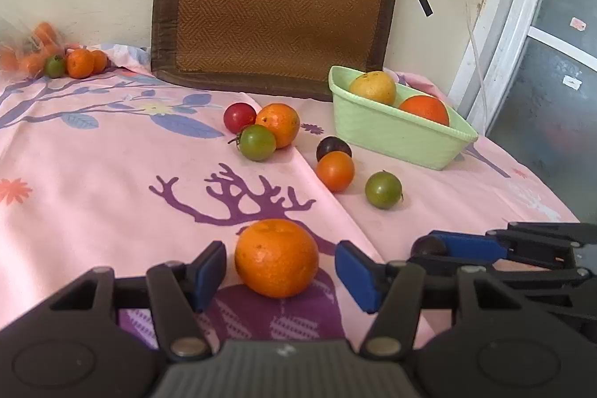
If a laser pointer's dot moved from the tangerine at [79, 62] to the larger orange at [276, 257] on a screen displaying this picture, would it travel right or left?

Right

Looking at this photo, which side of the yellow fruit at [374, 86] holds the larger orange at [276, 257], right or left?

Left

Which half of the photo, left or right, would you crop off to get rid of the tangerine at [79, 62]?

Left

